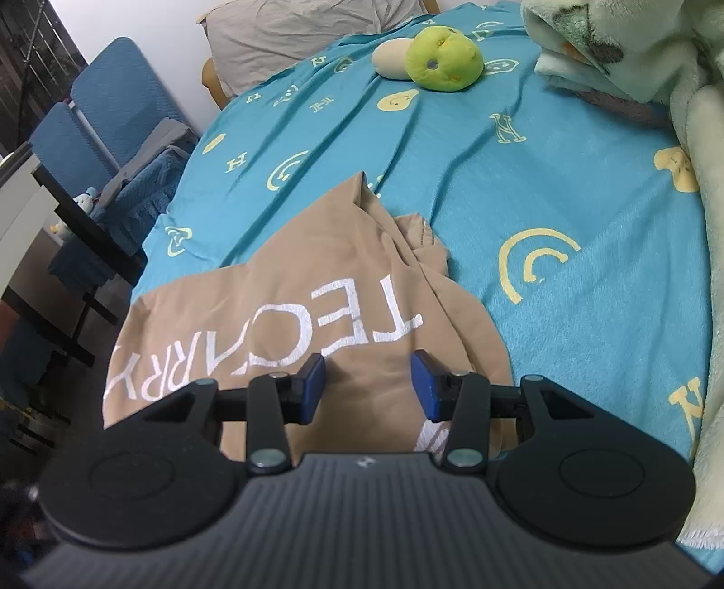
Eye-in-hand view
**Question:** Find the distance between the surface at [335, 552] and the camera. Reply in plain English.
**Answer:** Along the camera's viewing axis, the surface at [335, 552] is 3.5 centimeters out.

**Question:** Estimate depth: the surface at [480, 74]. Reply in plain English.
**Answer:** Along the camera's viewing axis, the surface at [480, 74] is 43.0 centimeters out.

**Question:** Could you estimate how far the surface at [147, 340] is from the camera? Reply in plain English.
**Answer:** From the lens, the surface at [147, 340] is about 23.8 centimeters away.

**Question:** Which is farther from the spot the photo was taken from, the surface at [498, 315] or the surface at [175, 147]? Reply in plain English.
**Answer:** In this photo, of the surface at [498, 315] and the surface at [175, 147], the more distant one is the surface at [175, 147].

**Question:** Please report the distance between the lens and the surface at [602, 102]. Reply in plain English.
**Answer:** The depth of the surface at [602, 102] is 28.6 centimeters.

